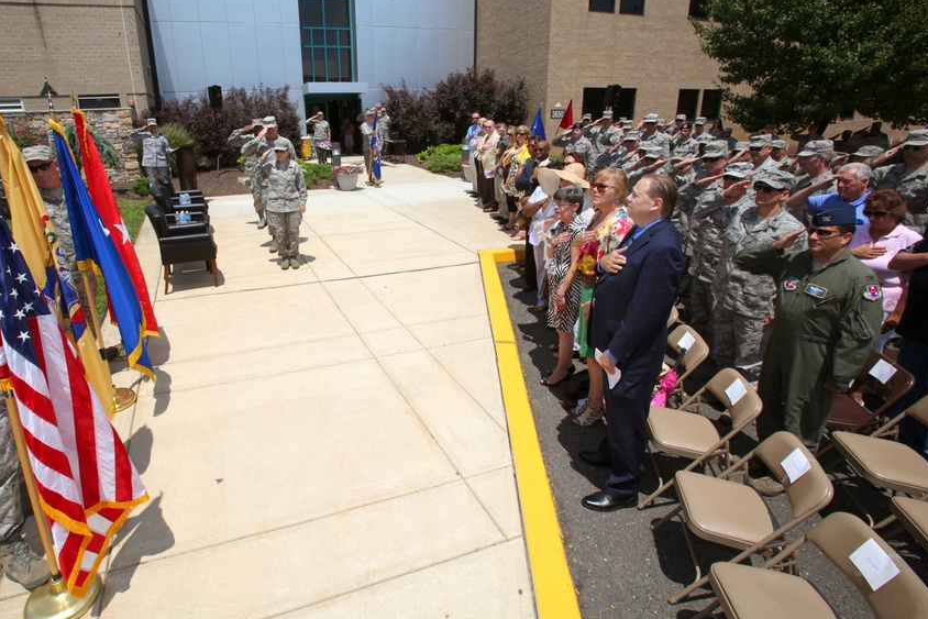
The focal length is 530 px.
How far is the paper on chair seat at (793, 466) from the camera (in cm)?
277.8
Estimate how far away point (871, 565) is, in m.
2.176
